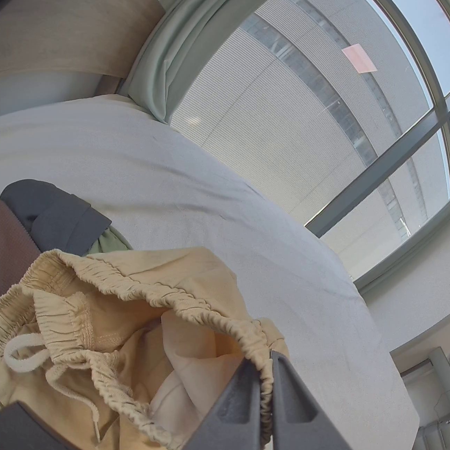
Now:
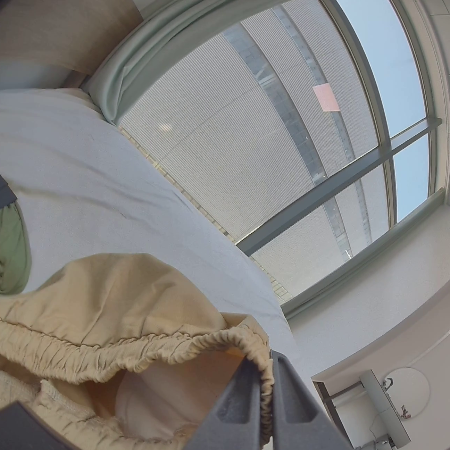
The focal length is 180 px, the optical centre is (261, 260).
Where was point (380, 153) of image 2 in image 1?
[437, 115]
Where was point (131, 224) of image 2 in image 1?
[233, 226]
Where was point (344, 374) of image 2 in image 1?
[412, 351]
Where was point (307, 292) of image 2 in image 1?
[376, 268]
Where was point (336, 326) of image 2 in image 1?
[407, 303]
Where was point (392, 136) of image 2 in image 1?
[446, 95]
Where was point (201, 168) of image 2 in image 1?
[263, 155]
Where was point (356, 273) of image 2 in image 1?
[424, 245]
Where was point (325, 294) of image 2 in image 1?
[394, 269]
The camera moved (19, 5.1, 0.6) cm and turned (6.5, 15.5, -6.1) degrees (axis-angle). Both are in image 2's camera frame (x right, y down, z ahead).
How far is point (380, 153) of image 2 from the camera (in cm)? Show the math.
In image 1: (437, 115)
Lens distortion: too large to triangulate
Estimated depth ~ 126.8 cm
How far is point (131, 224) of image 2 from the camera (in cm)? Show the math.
In image 1: (233, 226)
Lens distortion: too large to triangulate
Estimated depth ~ 46.6 cm
